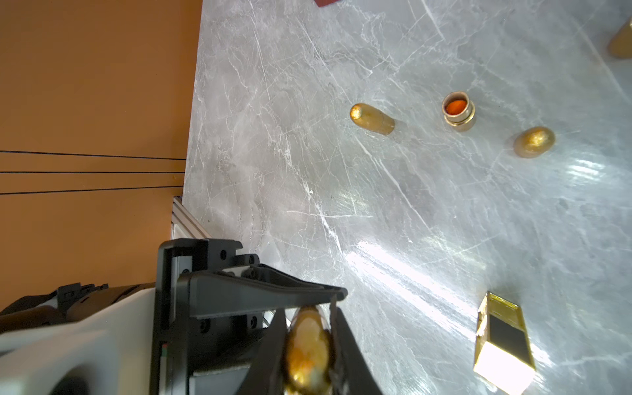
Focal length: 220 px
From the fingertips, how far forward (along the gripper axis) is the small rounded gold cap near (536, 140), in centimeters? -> Approximately 8.0 cm.
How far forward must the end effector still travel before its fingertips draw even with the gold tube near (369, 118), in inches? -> 5.2 in in the pointing direction.
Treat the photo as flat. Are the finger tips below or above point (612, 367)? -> In the photo, the finger tips are above point (612, 367).
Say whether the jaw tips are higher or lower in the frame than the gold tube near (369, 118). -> The jaw tips are lower in the frame.
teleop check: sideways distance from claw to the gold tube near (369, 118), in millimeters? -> 50 mm to the right, more or less.
